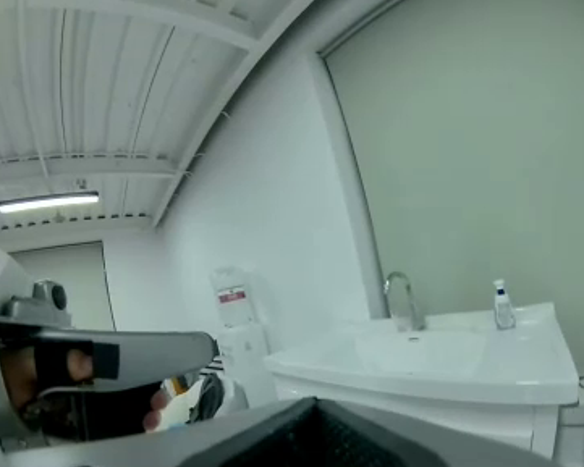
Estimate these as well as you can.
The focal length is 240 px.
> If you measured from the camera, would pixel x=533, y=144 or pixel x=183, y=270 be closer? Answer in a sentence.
Pixel x=533, y=144 is in front.
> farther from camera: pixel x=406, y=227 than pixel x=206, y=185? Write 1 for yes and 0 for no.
0
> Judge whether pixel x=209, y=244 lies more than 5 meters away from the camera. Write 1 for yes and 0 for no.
0
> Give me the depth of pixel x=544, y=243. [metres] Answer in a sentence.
The depth is 0.64 meters.
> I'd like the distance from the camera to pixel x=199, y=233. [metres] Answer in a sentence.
The depth is 2.58 meters.
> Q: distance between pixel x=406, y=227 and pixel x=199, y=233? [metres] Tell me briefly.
About 2.13 meters apart.
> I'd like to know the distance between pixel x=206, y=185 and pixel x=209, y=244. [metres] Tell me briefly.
Best guess: 0.58 meters.
